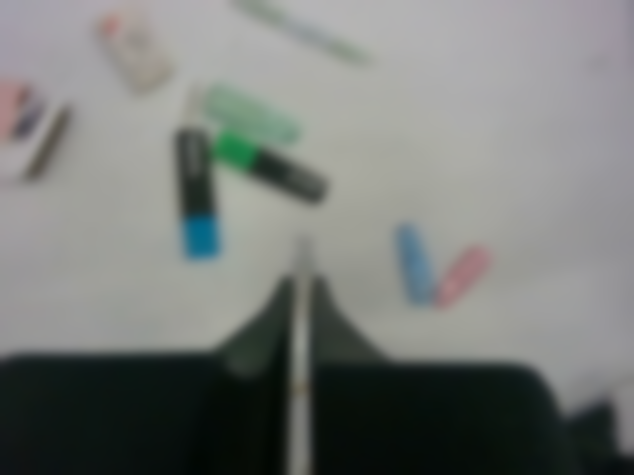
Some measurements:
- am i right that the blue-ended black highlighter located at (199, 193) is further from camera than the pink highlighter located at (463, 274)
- No
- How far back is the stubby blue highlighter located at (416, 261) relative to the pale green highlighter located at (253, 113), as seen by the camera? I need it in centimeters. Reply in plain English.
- Roughly 6.1 cm farther from the camera.
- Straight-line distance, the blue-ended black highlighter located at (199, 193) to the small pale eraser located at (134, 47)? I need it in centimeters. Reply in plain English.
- About 12.0 cm apart.
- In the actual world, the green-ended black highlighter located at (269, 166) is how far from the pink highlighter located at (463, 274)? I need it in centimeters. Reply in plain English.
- Best guess: 23.5 cm.
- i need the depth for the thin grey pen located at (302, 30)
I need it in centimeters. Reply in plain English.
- It's roughly 36.0 cm from the lens.
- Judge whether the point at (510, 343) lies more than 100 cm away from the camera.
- No
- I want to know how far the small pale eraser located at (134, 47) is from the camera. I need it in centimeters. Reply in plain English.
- About 29.2 cm from the camera.
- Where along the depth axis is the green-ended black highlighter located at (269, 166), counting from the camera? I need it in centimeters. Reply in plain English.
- Roughly 33.2 cm.
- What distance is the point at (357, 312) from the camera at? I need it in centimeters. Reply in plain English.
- It's roughly 37.8 cm from the lens.
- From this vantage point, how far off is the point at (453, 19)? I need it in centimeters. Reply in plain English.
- That's 42.7 cm.
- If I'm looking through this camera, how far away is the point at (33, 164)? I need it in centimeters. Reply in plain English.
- 26.2 cm, roughly.
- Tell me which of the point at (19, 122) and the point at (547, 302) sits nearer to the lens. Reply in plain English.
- The point at (19, 122) is nearer the lens.
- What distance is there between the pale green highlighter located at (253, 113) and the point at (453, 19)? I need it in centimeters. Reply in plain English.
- I'd say 26.6 cm.
